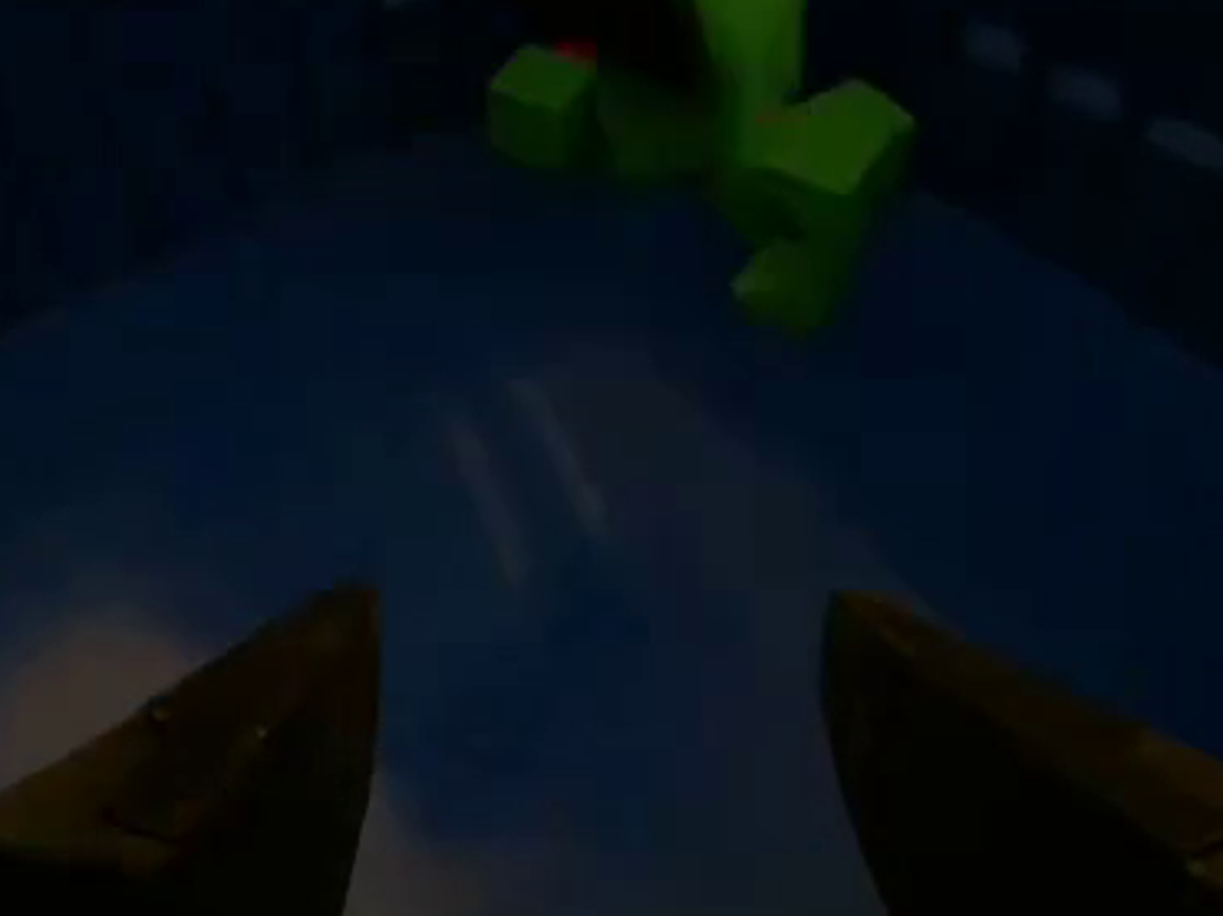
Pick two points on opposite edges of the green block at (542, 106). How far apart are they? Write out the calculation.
True size ≈ 4.2 cm
Endpoints: (542, 47), (542, 166)
Size in the image = 166 - 47 = 119 px
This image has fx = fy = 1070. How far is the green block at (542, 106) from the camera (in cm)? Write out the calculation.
Distance from the camera = focal length · true size / size in the image = 1070 · 4.2 / 119 = 37.8 cm
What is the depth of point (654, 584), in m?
0.288
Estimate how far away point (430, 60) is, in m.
0.387
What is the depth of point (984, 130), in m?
0.346
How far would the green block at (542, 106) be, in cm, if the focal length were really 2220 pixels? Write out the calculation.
Distance from the camera = focal length · true size / size in the image = 2220 · 4.2 / 119 = 78.4 cm
